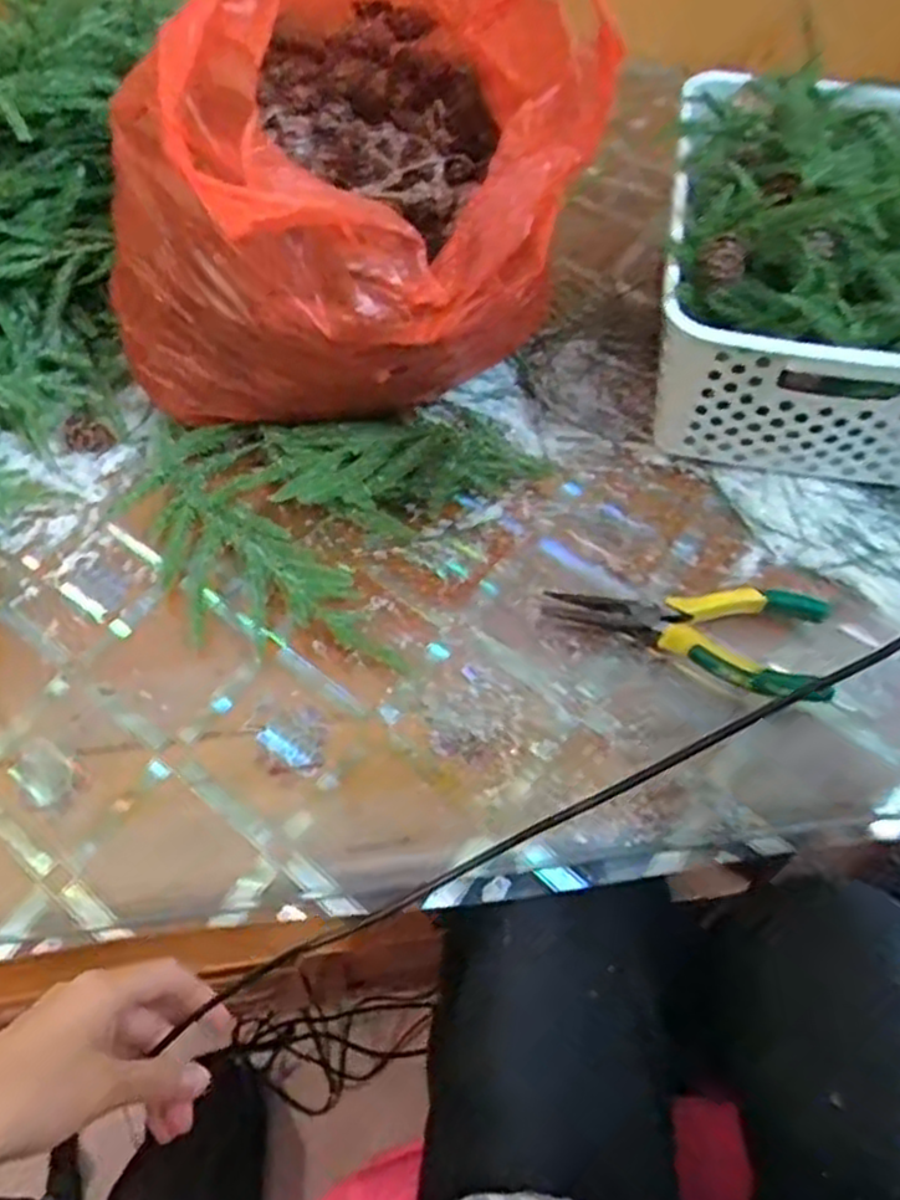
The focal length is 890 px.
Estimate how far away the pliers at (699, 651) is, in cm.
51.5
